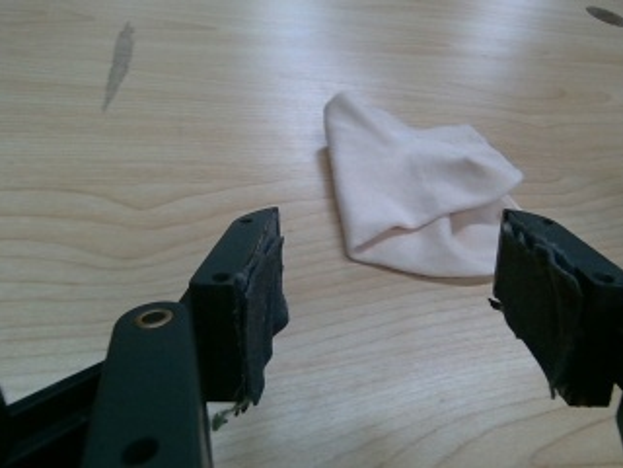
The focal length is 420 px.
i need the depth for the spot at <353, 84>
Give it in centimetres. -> around 26.1 centimetres
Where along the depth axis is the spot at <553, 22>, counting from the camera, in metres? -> around 0.399 metres
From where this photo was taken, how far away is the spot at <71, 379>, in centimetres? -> around 6.7 centimetres
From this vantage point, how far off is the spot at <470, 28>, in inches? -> around 13.8 inches
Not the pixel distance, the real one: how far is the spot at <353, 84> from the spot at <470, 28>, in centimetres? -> around 16.5 centimetres
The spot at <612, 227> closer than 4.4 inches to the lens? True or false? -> false
